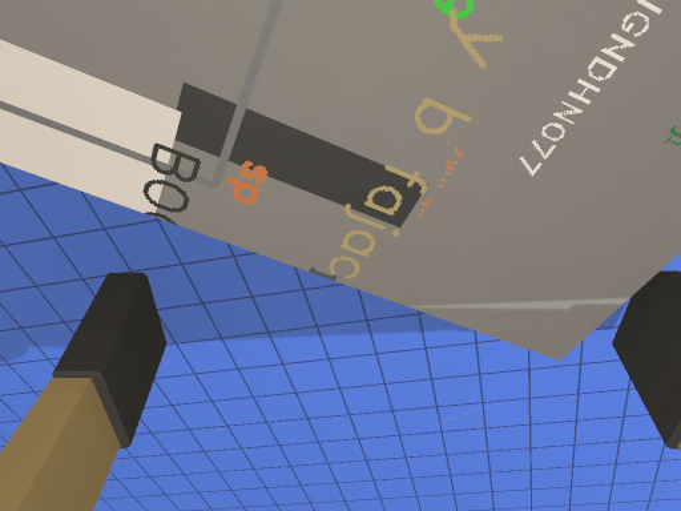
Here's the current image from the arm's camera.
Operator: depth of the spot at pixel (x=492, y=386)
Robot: Around 15.5 cm.
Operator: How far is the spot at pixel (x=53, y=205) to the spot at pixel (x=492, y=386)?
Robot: Best guess: 12.3 cm.
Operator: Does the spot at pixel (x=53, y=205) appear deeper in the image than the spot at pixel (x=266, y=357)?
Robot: no
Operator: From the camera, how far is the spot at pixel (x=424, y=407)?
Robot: Around 16.3 cm.
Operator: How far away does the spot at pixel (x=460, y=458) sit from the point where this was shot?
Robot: 18.0 cm, roughly.
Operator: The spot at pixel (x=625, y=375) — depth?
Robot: I'd estimate 14.9 cm.
